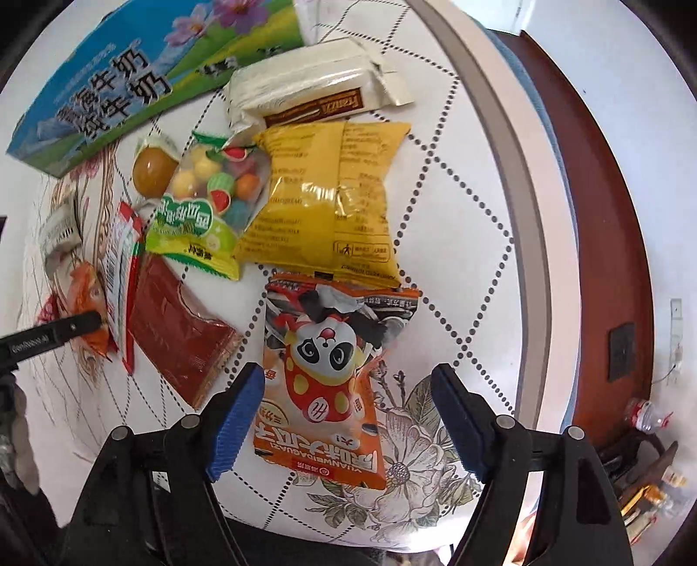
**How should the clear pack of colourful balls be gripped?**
Gently, without crushing it

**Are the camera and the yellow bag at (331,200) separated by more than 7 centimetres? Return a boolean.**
True

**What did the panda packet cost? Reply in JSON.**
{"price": null, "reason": "can't tell from the photo"}

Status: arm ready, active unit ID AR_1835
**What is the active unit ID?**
The active unit ID is AR_1835.

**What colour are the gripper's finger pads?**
Dark blue

